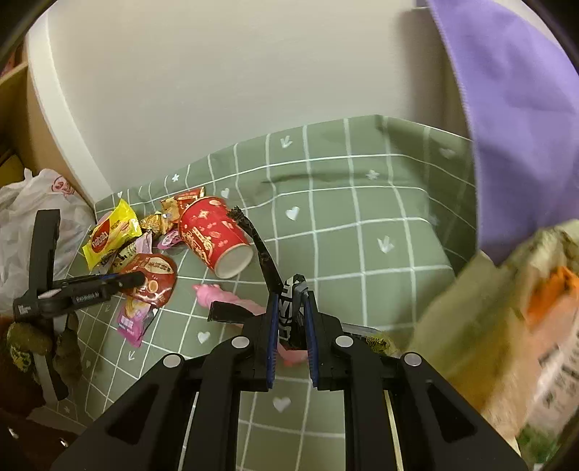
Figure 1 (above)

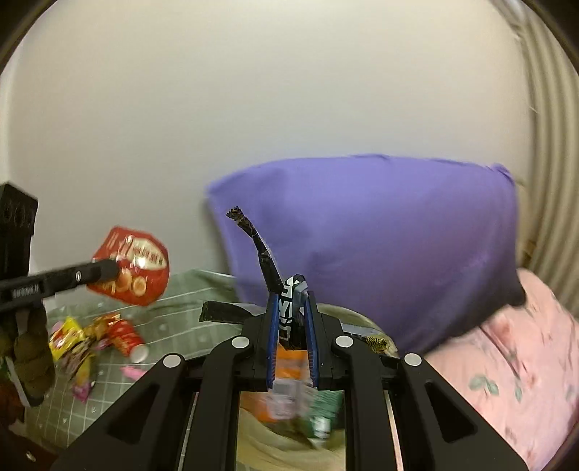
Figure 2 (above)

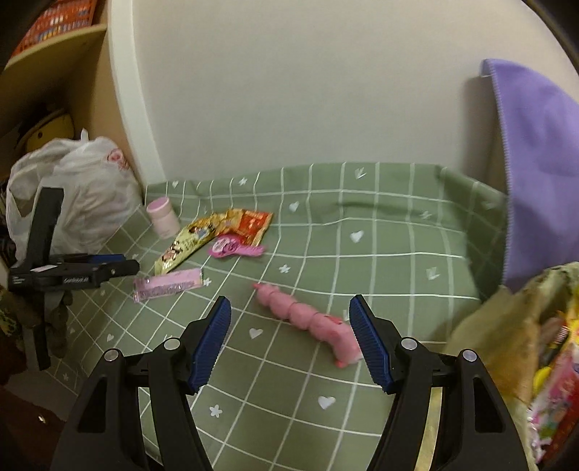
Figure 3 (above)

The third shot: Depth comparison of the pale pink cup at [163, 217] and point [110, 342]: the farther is the pale pink cup at [163, 217].
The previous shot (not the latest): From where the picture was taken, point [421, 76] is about 15.7 inches away.
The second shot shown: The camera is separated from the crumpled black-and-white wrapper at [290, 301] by 4.6 inches.
